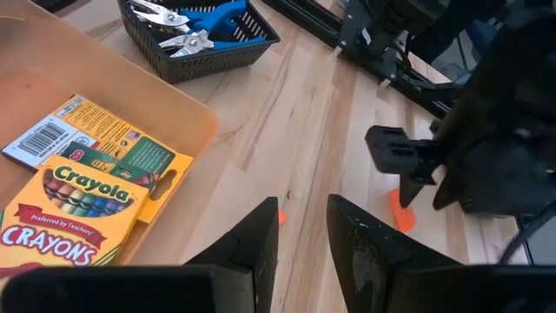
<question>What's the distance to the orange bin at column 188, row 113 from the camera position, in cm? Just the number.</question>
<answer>24.8</answer>
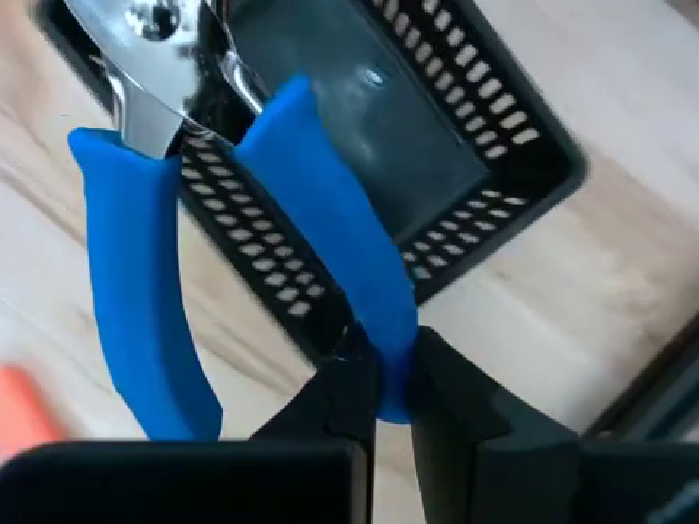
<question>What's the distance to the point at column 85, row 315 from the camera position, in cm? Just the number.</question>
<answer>21.8</answer>
